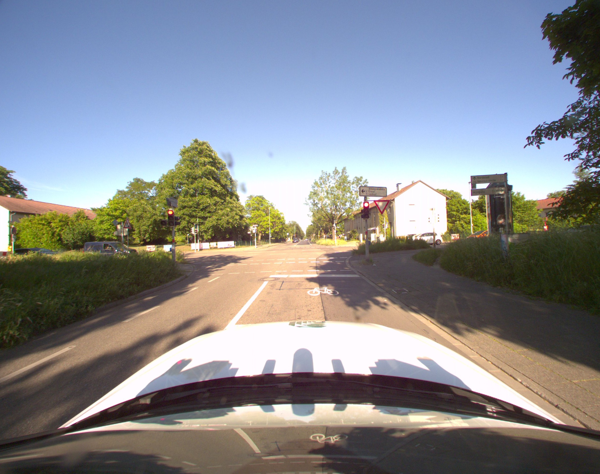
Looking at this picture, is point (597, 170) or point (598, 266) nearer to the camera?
point (598, 266)

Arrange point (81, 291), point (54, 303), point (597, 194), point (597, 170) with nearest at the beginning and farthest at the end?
point (54, 303), point (81, 291), point (597, 194), point (597, 170)

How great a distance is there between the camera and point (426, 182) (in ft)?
126

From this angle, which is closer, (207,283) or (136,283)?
(136,283)

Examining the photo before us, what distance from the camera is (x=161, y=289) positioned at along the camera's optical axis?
743 centimetres

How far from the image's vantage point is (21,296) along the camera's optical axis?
4.51 meters

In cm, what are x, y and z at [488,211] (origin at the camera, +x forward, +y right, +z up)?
(1768, 1453, 189)

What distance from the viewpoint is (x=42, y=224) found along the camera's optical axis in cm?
3224

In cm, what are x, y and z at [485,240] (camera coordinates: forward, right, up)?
(873, 706, -18)

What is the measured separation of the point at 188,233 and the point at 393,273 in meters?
31.1

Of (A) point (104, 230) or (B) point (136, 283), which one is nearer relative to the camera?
(B) point (136, 283)

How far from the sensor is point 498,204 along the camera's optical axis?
55.7 feet

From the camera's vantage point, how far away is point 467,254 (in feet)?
25.1

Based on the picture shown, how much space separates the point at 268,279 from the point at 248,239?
121 ft

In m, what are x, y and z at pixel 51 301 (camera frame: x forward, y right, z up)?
(4.26, -4.80, -1.23)

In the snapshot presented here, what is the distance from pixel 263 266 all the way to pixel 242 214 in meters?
22.9

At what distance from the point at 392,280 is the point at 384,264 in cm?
347

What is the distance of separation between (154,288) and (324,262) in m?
8.08

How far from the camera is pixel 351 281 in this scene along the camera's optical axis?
7.56 m

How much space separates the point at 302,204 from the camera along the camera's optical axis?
40.7 meters

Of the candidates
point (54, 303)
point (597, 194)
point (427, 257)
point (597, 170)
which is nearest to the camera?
point (54, 303)

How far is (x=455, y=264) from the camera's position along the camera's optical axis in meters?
7.77

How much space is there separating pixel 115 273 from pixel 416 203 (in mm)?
40760
